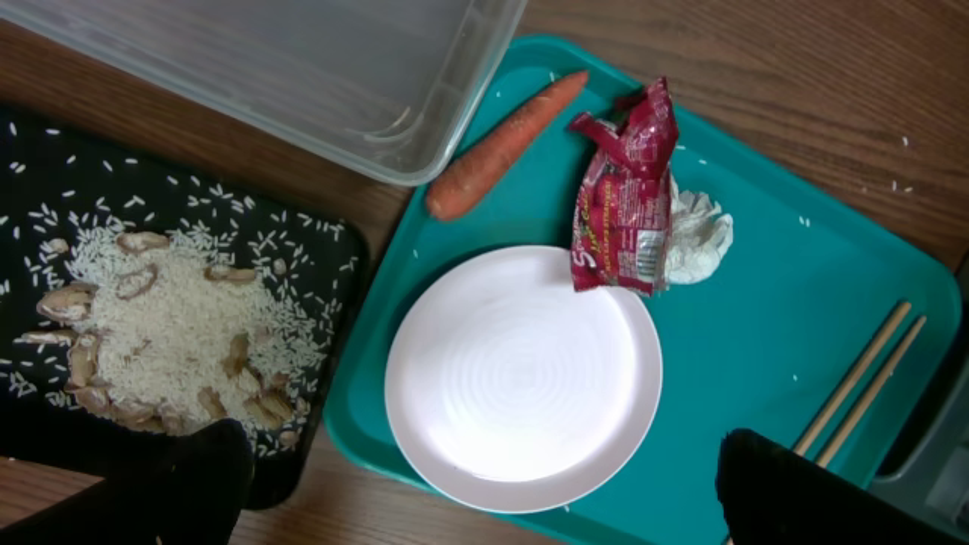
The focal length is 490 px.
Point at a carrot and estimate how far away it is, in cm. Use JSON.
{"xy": [473, 174], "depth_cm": 29.2}
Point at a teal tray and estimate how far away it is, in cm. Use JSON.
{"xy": [768, 327], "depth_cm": 36.9}
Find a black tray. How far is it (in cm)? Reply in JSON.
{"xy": [52, 436], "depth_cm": 30.1}
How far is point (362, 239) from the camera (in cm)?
31.8
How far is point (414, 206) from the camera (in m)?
0.31
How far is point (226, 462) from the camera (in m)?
0.09
